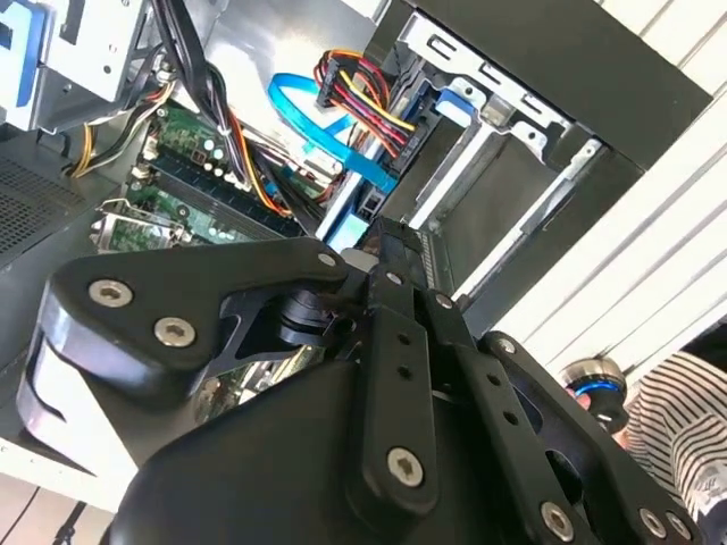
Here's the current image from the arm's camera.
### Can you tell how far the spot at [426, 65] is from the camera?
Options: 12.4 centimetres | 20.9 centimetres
20.9 centimetres

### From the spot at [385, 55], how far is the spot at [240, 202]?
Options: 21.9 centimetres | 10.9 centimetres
21.9 centimetres

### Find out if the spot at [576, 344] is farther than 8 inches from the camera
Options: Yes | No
Yes

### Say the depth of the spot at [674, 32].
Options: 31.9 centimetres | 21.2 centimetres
31.9 centimetres

